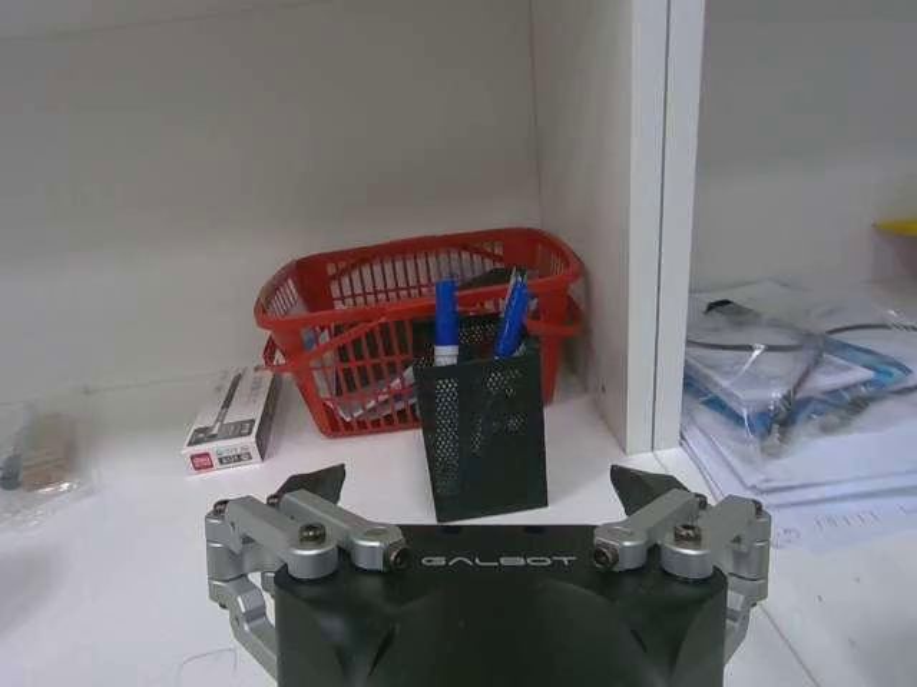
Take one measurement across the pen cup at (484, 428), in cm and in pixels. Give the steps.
Physical size ≈ 12.9 cm
Opposite edges: (472, 316), (494, 514)
Size in pixels = √((494 - 472)² + (514 - 316)²) = 199 px
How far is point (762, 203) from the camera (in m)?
0.574
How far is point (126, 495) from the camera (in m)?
0.420
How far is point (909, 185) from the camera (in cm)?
57.7
